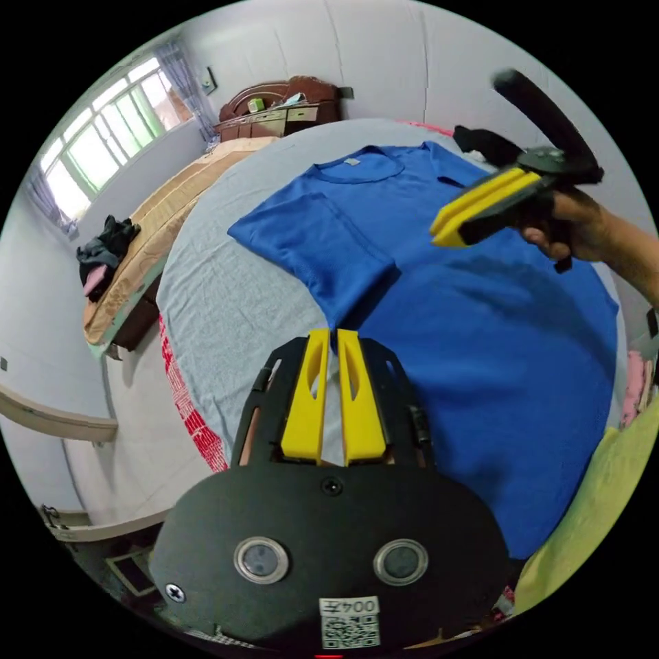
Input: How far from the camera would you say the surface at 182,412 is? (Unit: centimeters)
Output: Close to 19.0 cm.
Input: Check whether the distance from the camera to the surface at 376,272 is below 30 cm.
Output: yes
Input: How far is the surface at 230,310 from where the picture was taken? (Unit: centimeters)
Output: 22.7 cm, roughly.
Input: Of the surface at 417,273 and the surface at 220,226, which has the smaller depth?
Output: The surface at 417,273 is in front.
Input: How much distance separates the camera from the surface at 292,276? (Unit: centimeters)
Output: The depth is 23.3 cm.
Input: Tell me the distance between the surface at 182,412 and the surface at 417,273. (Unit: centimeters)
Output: Just about 33.7 cm.
